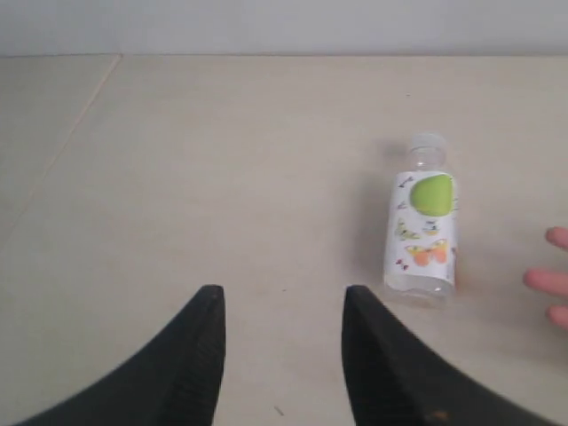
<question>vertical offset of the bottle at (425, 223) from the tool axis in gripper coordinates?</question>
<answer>94 millimeters down</answer>
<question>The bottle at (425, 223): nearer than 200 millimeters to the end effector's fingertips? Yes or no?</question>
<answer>no</answer>
